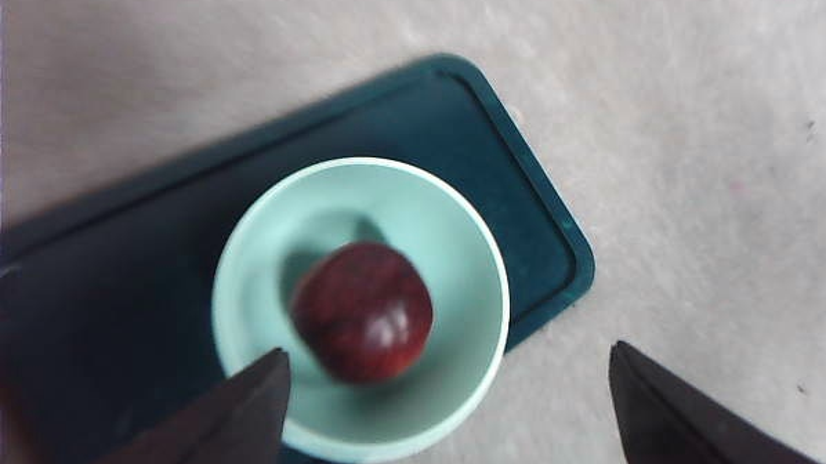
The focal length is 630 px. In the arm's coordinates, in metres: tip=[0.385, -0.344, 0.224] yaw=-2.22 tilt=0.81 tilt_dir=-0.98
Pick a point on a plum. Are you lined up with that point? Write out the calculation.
Plum: at (362, 312)
Going straight down, the gripper lands at: (323, 431)
Gap right in the image ≈ 0.004 m
Gap up in the image ≈ 0.042 m
Image right, in the arm's axes = (cos(yaw), sin(yaw)) = (cos(-2.22), sin(-2.22)) = (-0.605, -0.797)
Image up, in the arm's axes = (-sin(yaw), cos(yaw)) = (0.797, -0.605)
Move = gap right × image right + gap up × image up = 0.004 × (-0.605, -0.797) + 0.042 × (0.797, -0.605) = (0.031, -0.029) m
New position = tip + move = (0.385, -0.344) + (0.031, -0.029) = (0.416, -0.373) m
Distance to move = √(0.031² + (-0.029)²) = 0.042 m
Lined up (within 0.02 m)? 0.042 ≥ 0.02, so no
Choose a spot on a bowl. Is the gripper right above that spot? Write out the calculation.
Bowl: at (470, 239)
Going straight down, the gripper lands at: (323, 431)
Gap right in the image ≈ 0.055 m
Gap up in the image ≈ 0.082 m
Image right, in the arm's axes = (cos(yaw), sin(yaw)) = (cos(-2.22), sin(-2.22)) = (-0.605, -0.797)
Image up, in the arm's axes = (-sin(yaw), cos(yaw)) = (0.797, -0.605)
Move = gap right × image right + gap up × image up = 0.055 × (-0.605, -0.797) + 0.082 × (0.797, -0.605) = (0.032, -0.093) m
New position = tip + move = (0.385, -0.344) + (0.032, -0.093) = (0.417, -0.437) m
Distance to move = √(0.032² + (-0.093)²) = 0.098 m
Lined up (within 0.02 m)? 0.098 ≥ 0.02, so no
